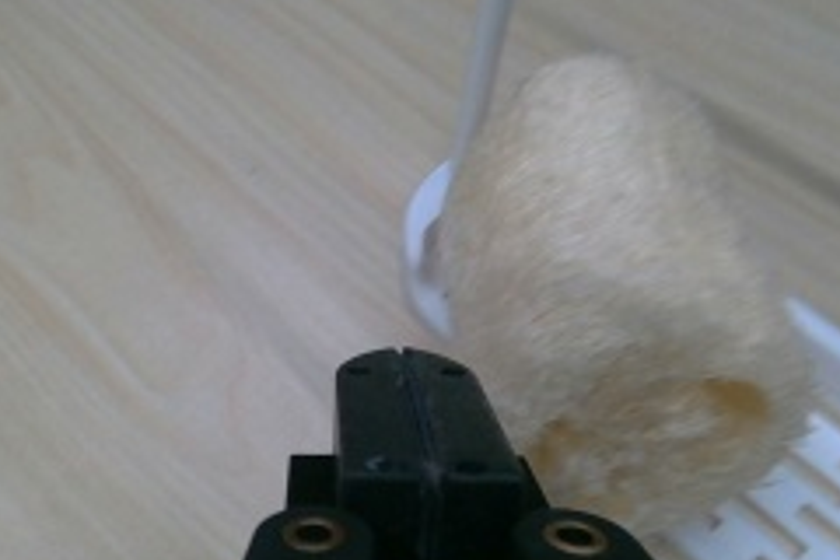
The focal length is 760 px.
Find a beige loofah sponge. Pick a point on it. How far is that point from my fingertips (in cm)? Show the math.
Where the fingertips would meet: pixel (381, 397), depth ≈ 11.2 cm
Beige loofah sponge: pixel (628, 341), depth ≈ 13.1 cm
Forward = object depth − fingertip depth = 13.1 − 11.2 = 1.9 cm
Right of the fingertips ≈ 4.4 cm
Down from the fingertips ≈ -0.9 cm
Straight-line distance = √(forward² + right² + down²) = √(1.9² + 4.4² + (-0.9)²) = 4.9 cm
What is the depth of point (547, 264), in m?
0.138
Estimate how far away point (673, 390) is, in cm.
13.4
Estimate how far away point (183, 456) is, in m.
0.184
